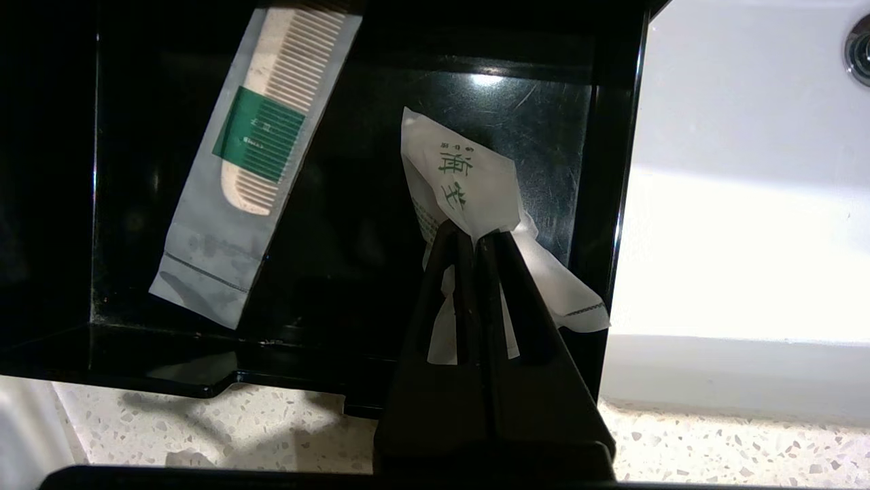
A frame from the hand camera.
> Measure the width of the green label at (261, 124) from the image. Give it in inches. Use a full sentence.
The green label at (261, 124) has a width of 1.1 inches.
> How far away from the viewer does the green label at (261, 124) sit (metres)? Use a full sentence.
Looking through the camera, the green label at (261, 124) is about 0.170 metres away.
